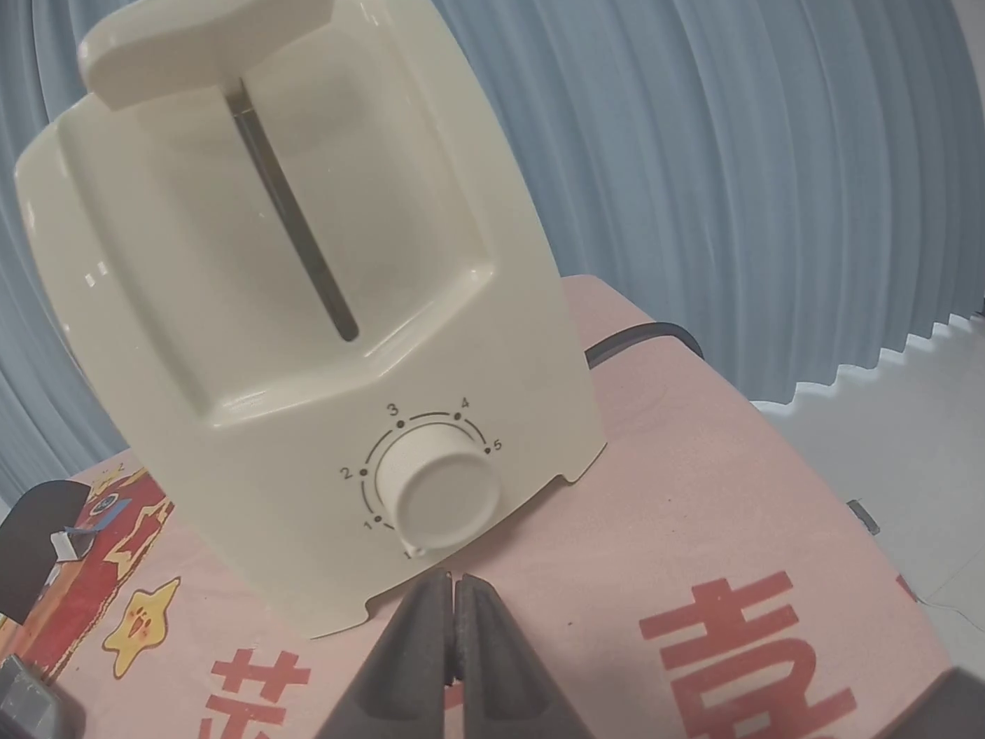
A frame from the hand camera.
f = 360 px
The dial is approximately 27 mm in width.
